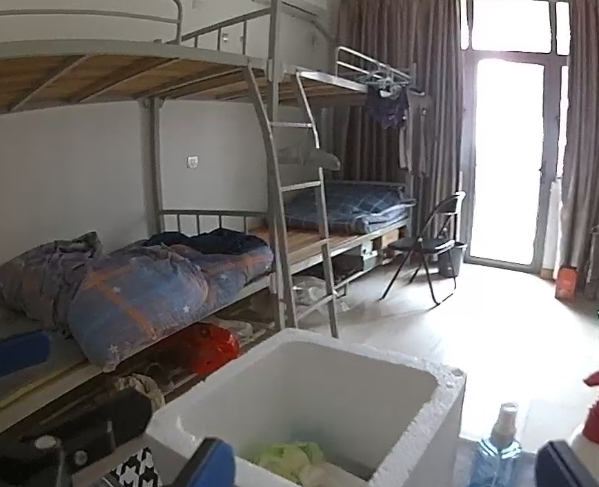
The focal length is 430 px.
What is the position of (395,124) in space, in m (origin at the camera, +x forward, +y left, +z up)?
(2.894, -0.643, 0.864)

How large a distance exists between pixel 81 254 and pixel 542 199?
3.426 m

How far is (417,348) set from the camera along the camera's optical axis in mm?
2177

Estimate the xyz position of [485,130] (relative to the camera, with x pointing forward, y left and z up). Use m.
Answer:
(3.421, -1.583, 1.069)

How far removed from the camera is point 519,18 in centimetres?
304.1

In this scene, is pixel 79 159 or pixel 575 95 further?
pixel 575 95

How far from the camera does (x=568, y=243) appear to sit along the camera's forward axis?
2943mm

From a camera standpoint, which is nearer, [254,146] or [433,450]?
[433,450]

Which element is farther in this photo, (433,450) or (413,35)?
(413,35)

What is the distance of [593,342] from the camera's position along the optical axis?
2038 millimetres

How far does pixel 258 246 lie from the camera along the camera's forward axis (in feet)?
6.687

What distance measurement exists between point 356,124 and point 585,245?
232.8 cm

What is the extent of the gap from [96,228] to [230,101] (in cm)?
136.5

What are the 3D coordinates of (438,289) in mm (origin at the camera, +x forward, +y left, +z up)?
(3008, -1028, -332)

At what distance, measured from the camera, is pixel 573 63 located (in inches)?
107.20

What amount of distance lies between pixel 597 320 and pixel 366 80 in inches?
90.63

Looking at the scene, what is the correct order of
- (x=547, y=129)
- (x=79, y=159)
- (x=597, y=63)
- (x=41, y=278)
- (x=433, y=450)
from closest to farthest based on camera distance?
(x=433, y=450)
(x=41, y=278)
(x=79, y=159)
(x=597, y=63)
(x=547, y=129)

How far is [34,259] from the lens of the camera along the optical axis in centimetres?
179.5

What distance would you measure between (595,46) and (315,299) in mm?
3010

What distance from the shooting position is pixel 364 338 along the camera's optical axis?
7.612 ft

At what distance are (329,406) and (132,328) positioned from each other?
1094 millimetres

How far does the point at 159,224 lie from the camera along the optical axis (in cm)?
260.8

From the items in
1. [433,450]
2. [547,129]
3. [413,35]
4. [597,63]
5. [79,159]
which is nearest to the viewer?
[433,450]
